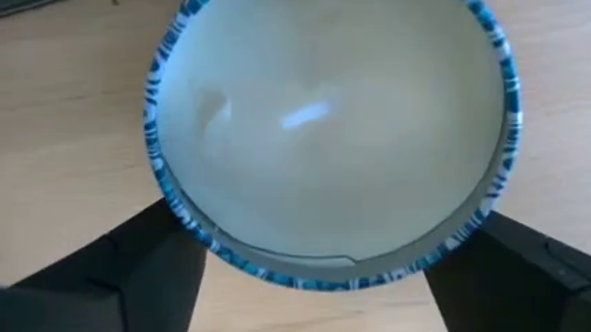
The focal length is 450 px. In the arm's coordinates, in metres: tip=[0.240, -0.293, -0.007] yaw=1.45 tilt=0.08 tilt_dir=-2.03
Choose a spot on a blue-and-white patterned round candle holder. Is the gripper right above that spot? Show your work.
Blue-and-white patterned round candle holder: pixel (332, 112)
Going straight down, the gripper lands at: (316, 199)
Gap right in the image ≈ 0.001 m
Gap up in the image ≈ 0.029 m
Image right, in the arm's axes = (cos(yaw), sin(yaw)) = (cos(1.45), sin(1.45)) = (0.121, 0.993)
Image up, in the arm's axes = (-sin(yaw), cos(yaw)) = (-0.993, 0.121)
Move = gap right × image right + gap up × image up = 0.001 × (0.121, 0.993) + 0.029 × (-0.993, 0.121) = (-0.029, 0.005) m
Goal = tip + move = (0.240, -0.293) + (-0.029, 0.005) = (0.211, -0.288) m
Length of the move = √((-0.029)² + 0.005²) = 0.029 m
Lined up (within 0.02 m)? 0.029 ≥ 0.02, so no
